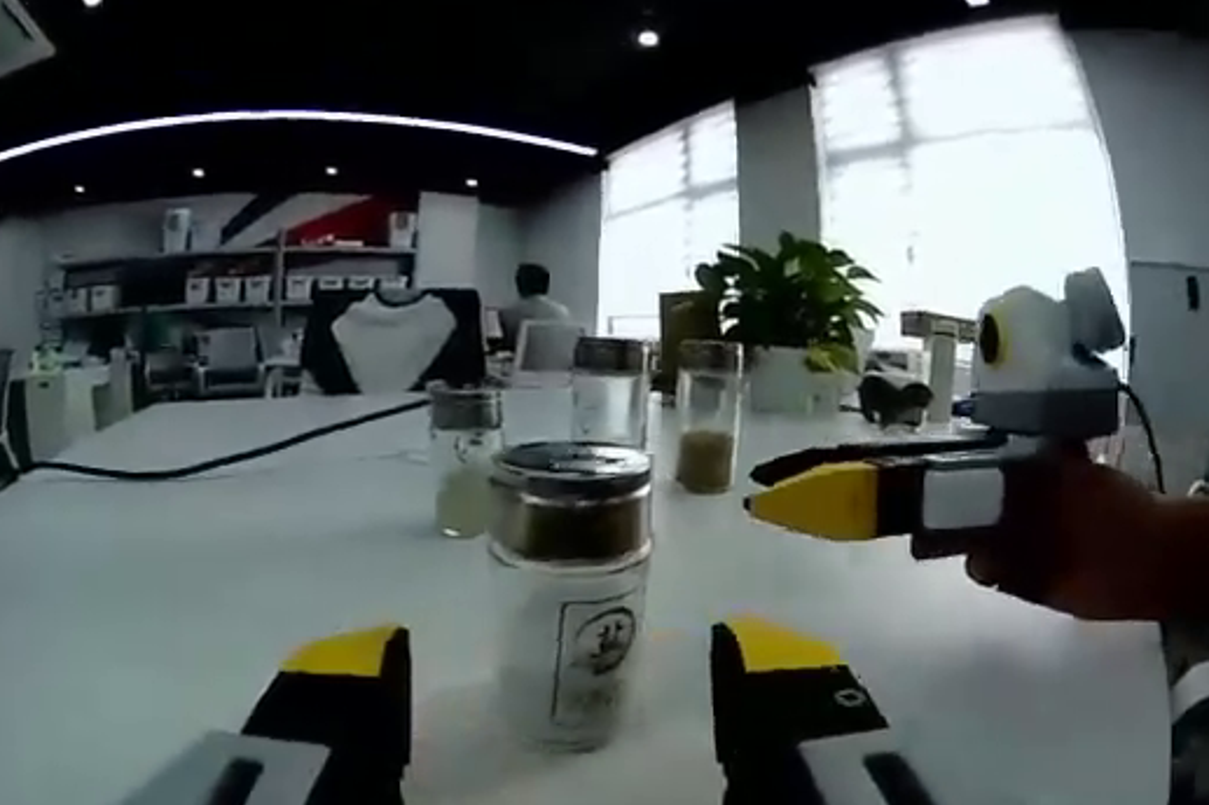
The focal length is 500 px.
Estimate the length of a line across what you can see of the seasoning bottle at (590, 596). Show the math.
True size ~ 3.9 cm
Edges: (496, 596), (644, 596)
Size in pixels = 644 - 496 = 148 px
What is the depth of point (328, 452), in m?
0.488
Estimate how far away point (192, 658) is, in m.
0.135
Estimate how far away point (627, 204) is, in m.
4.001
